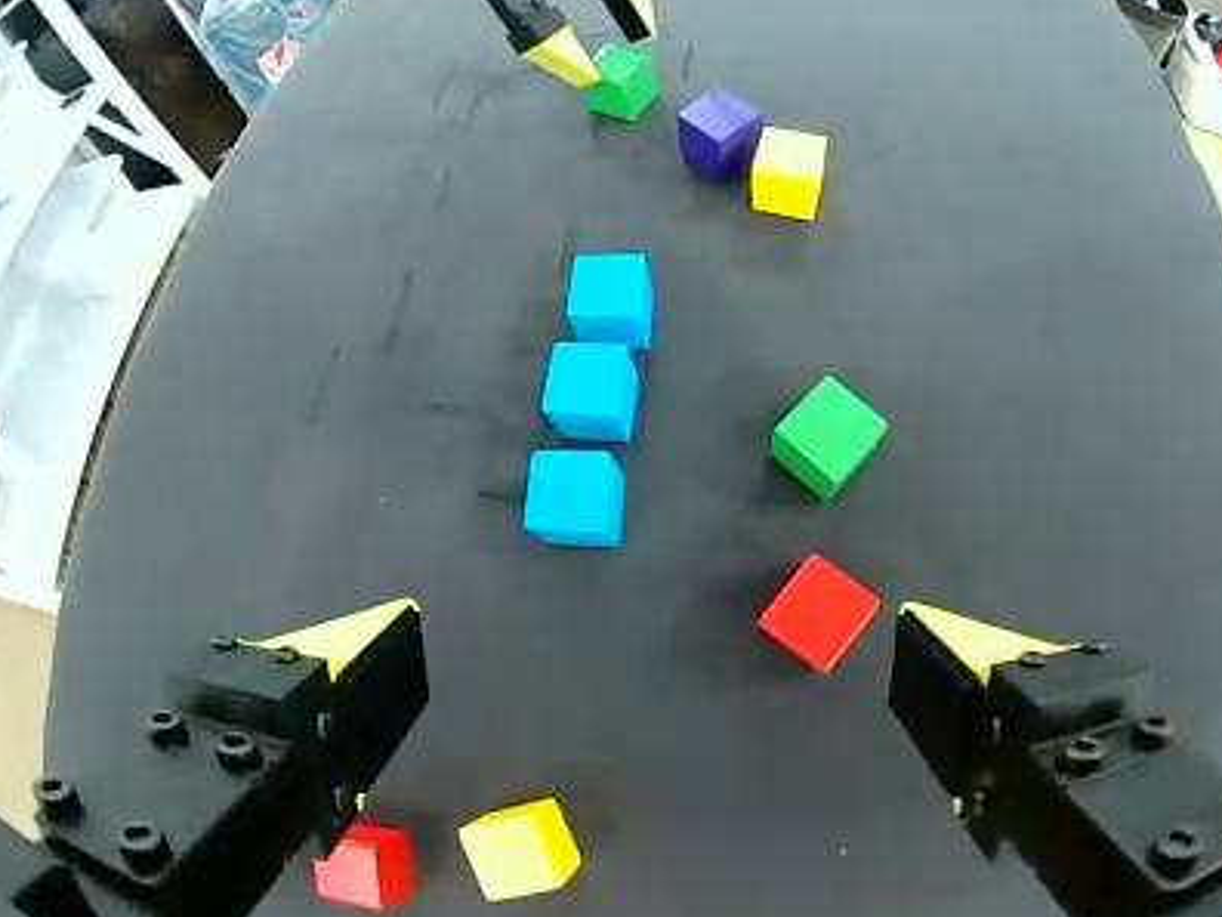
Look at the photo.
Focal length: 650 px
the blue cube near x=575, y=498, width

1.4 inches

For this image, determine the depth of the green cube near x=828, y=436.

The depth is 8.9 inches.

